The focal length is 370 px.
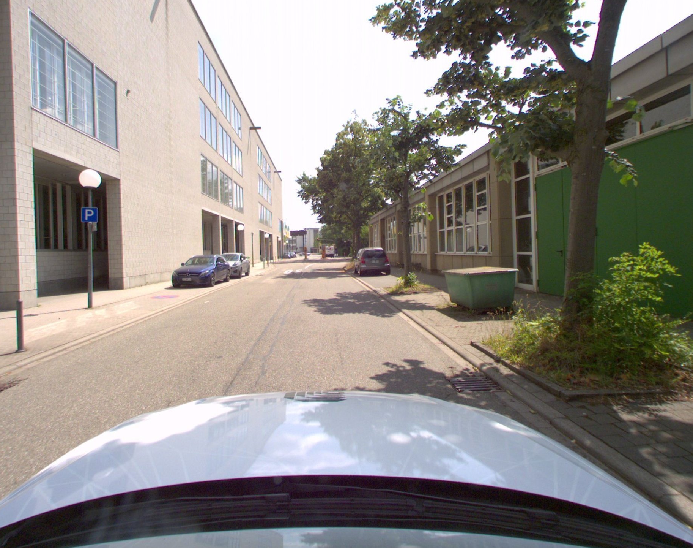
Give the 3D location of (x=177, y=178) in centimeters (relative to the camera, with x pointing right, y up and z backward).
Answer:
(-1046, 575, -2126)

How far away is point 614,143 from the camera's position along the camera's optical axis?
8522 millimetres

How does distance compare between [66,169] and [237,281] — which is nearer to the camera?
[66,169]

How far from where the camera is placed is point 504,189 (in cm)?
1270

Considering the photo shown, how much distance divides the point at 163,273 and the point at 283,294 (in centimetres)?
995

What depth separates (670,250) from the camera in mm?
7512

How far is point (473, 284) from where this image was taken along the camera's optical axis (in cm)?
836

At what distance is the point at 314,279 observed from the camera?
19.7 meters

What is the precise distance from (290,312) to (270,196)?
6090 cm

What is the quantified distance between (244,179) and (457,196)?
1149 inches

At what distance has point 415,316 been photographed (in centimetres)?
838

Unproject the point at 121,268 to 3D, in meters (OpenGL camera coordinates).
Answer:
(-9.82, 0.22, -15.02)

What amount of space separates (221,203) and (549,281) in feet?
89.4

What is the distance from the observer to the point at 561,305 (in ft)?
16.2

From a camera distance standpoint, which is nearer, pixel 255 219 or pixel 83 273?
pixel 83 273

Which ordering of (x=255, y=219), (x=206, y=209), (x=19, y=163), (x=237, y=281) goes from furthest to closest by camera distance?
1. (x=255, y=219)
2. (x=206, y=209)
3. (x=237, y=281)
4. (x=19, y=163)

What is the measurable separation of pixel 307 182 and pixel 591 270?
53.1 m

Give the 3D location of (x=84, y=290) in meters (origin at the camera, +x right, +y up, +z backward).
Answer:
(-11.64, -0.74, -15.24)

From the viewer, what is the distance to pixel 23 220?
963 cm

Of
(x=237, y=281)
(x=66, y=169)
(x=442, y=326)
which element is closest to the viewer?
(x=442, y=326)

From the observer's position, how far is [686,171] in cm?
707

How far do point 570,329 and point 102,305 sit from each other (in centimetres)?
1182

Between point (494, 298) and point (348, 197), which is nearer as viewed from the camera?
point (494, 298)
